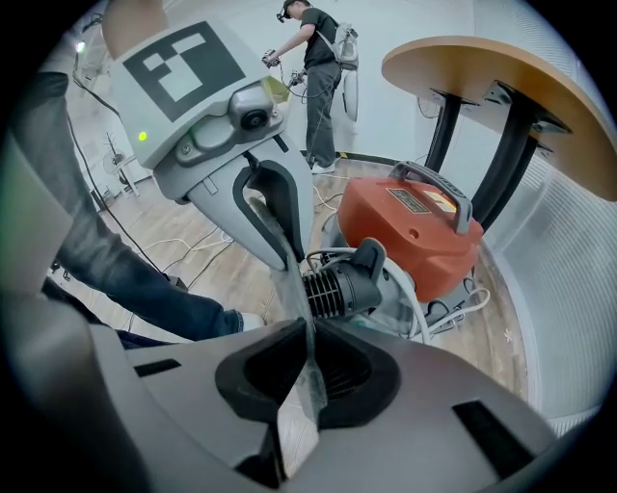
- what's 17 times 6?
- 102
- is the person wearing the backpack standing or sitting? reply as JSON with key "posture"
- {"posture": "standing"}
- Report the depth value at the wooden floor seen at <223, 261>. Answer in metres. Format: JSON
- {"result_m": 0.633}
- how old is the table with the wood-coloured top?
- I can't tell the table's age from a photo.
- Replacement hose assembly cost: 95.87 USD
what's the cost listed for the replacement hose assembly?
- 95.87 USD
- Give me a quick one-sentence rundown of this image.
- A fisheye view past gray gripper jaws shows a second gripper with a black-and-white marker, a red-orange machine with a handle, a round table and people in a room with a wood-look floor.
